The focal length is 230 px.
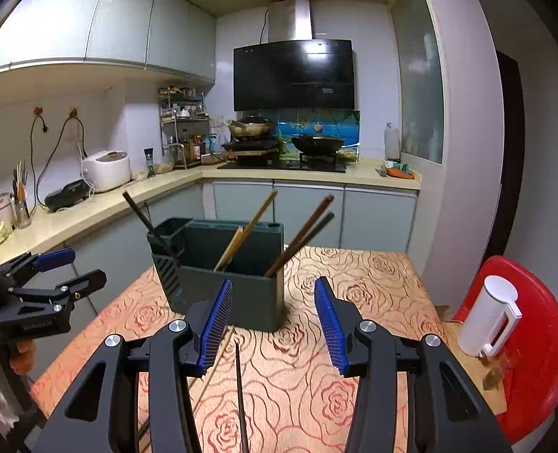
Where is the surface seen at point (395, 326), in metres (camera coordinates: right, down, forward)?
(0.204, 0.174, 0.328)

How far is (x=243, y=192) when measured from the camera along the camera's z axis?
1.217m

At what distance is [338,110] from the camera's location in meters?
1.395

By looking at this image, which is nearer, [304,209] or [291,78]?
[304,209]

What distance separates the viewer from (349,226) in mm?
1132

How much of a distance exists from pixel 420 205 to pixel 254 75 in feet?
4.385

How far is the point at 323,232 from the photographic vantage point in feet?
3.872

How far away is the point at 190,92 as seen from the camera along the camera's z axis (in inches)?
53.75

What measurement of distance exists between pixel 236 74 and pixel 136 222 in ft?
4.072

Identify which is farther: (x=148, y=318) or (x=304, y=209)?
(x=304, y=209)

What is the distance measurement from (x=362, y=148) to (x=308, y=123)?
0.424 meters

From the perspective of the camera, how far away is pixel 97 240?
62.2 cm

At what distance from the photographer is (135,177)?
111.1 cm

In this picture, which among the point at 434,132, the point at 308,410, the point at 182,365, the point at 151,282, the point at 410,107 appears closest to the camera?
the point at 182,365

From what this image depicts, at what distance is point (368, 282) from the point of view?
0.450 metres

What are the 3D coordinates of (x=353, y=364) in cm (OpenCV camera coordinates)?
(2.5, 4.6, 6.2)

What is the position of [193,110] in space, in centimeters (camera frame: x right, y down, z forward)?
(-62.0, -85.7, 142.1)

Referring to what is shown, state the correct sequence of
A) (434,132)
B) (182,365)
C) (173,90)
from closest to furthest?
(182,365) → (434,132) → (173,90)

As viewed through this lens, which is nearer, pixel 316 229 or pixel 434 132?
pixel 316 229

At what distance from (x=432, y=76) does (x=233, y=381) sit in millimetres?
1198

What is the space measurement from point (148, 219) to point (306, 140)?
2.914 feet

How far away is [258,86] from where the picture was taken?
135.2 centimetres

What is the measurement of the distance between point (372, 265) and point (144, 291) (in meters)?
0.533
